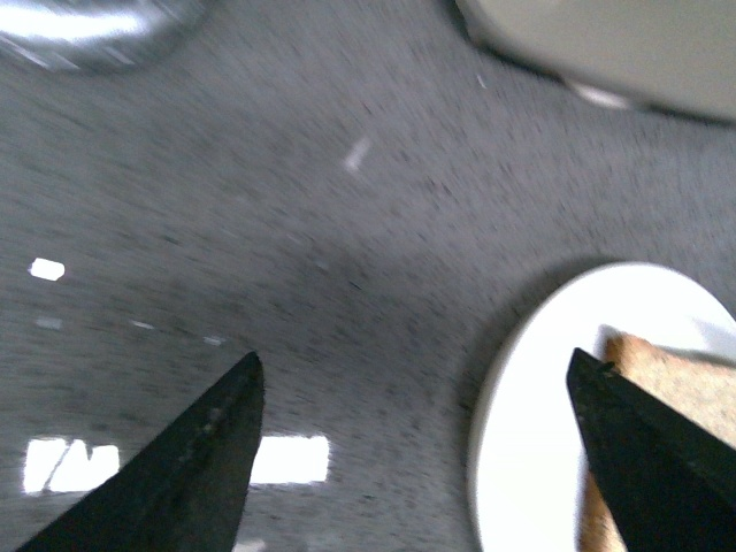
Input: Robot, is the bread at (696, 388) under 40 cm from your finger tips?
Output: Yes
